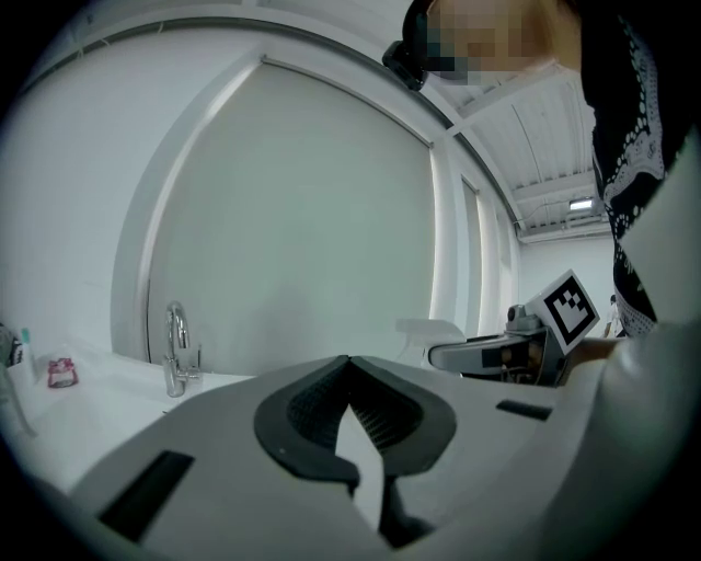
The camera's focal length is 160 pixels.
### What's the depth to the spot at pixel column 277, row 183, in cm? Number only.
64.1

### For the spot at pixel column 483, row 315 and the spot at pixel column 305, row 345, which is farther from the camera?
spot at pixel column 483, row 315

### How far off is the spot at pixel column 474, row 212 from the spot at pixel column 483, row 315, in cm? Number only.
119.3

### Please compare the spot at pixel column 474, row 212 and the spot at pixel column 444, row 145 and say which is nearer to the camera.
spot at pixel column 444, row 145

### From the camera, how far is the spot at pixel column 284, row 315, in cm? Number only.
64.5

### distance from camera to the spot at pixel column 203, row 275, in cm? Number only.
49.9

